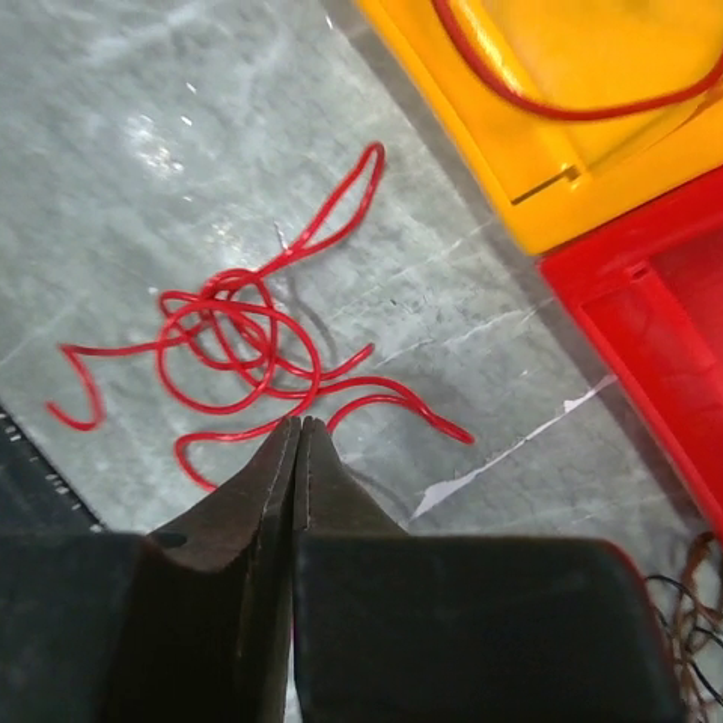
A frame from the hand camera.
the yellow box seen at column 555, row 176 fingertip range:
3.5 inches
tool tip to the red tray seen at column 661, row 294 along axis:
1.0 inches
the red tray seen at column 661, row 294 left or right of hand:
Right
